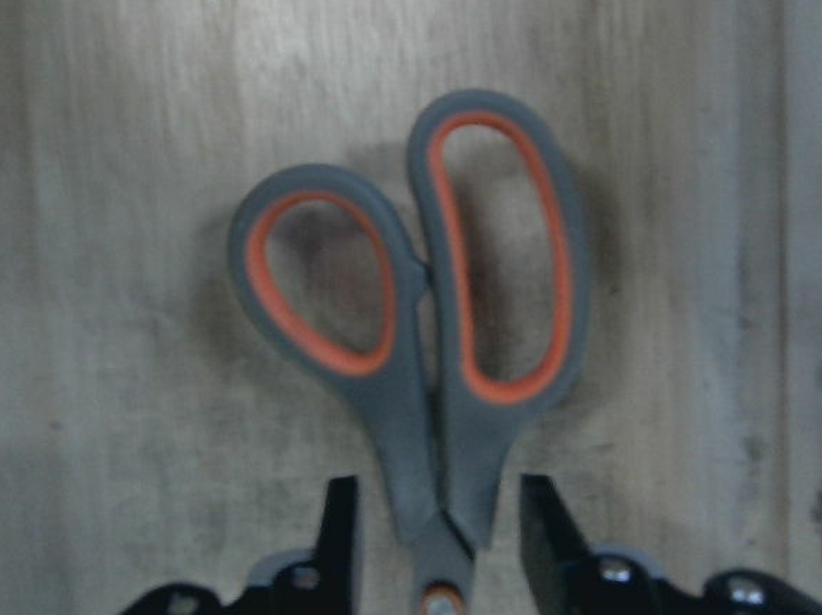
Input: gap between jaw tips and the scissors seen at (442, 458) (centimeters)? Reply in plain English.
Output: Straight-line range from the fingertips to the scissors seen at (442, 458): 1.5 centimeters.
